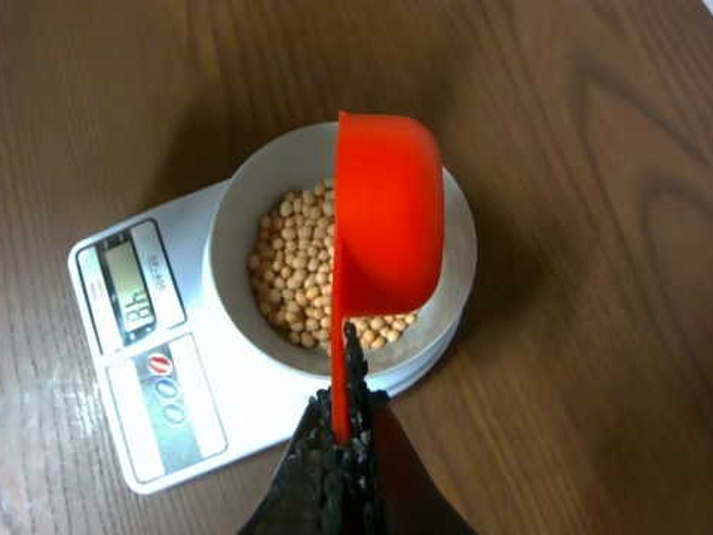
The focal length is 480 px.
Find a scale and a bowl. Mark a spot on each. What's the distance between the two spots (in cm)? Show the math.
Scale: pixel (205, 401), depth ≈ 26.2 cm
Bowl: pixel (294, 162), depth ≈ 24.2 cm
Offset across the image ≈ 13.5 cm
Depth offset = 26.2 - 24.2 = 2.0 cm
Straight-line distance = √(offset across the image² + depth offset²) = √(13.5² + 2.0²) = 13.6 cm
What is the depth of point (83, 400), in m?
0.285
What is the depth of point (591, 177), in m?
0.308
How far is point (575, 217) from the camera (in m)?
0.302
